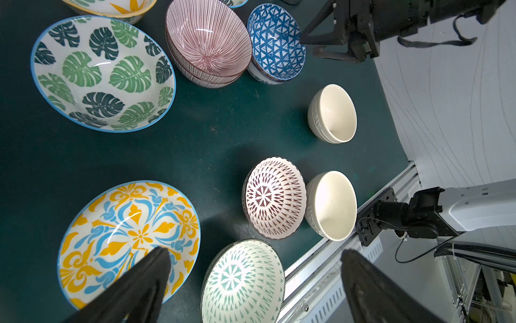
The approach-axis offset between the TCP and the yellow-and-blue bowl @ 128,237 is eighty-six millimetres.
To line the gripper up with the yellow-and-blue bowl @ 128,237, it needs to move one hundred forty-eight millimetres left.
